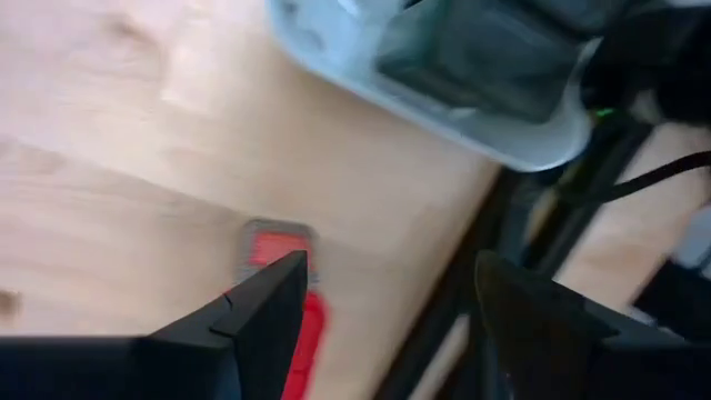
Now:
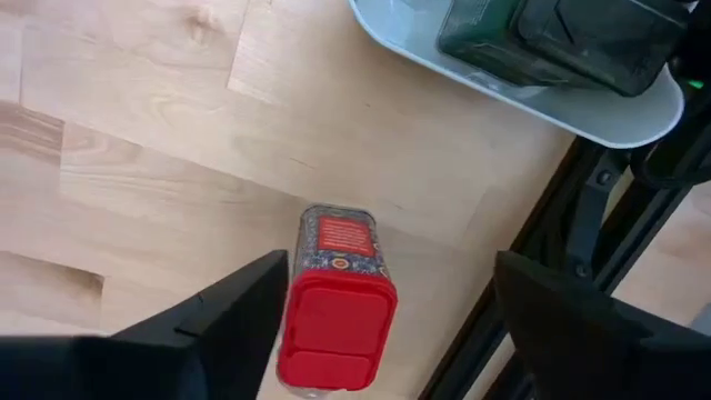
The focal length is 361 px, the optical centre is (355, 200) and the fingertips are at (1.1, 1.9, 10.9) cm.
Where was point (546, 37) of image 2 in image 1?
[462, 68]
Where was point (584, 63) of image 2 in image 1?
[497, 93]
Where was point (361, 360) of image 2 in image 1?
[296, 376]
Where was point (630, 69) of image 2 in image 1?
[536, 99]
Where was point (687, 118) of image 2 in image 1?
[596, 142]
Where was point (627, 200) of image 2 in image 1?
[550, 217]
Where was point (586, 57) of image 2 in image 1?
[498, 87]
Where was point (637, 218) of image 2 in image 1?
[558, 233]
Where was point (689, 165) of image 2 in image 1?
[600, 184]
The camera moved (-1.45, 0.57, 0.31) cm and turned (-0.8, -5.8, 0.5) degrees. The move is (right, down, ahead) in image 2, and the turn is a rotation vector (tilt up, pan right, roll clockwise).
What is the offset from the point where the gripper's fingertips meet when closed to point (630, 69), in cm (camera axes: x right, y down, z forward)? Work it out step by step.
In image 1: (536, 99)
Lens distortion: small
Without the rotation = (536, 99) rotated by (0.8, 5.8, -0.5) degrees = (584, 86)
Parallax in x = 584 − 630 = -46 px
Pixels from centre = 584 − 355 = 229 px
Depth = (focal length × move right − pixels from centre × move ahead) ÷ parallax = (361 × (-1.45) − 229 × 0.31) ÷ (-46) = (-523.45 − 70.99) ÷ (-46) = -594.44 ÷ (-46) = 12.9 cm
Right of the camera ≈ 10.0 cm
Down from the camera ≈ -4.7 cm
From the fingertips = (right, down, depth) − fingertips = (10.0, -4.7, 12.9) − (1.1, 1.9, 10.9) = (8.9, -6.6, 2.0) cm
Between the fingers? no
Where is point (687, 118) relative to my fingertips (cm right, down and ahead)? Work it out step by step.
In image 1: (596, 142)
Lens distortion: small
Without the rotation = (596, 142) rotated by (0.8, 5.8, -0.5) degrees = (653, 130)
Parallax in x = 653 − 687 = -34 px
Pixels from centre = 653 − 355 = 298 px
Depth = (focal length × move right − pixels from centre × move ahead) ÷ parallax = (361 × (-1.45) − 298 × 0.31) ÷ (-34) = (-523.45 − 92.38) ÷ (-34) = -615.83 ÷ (-34) = 18.1 cm
Right of the camera ≈ 16.8 cm
Down from the camera ≈ -4.2 cm
From the fingertips = (right, down, depth) − fingertips = (16.8, -4.2, 18.1) − (1.1, 1.9, 10.9) = (15.7, -6.1, 7.2) cm
Between the fingers? no
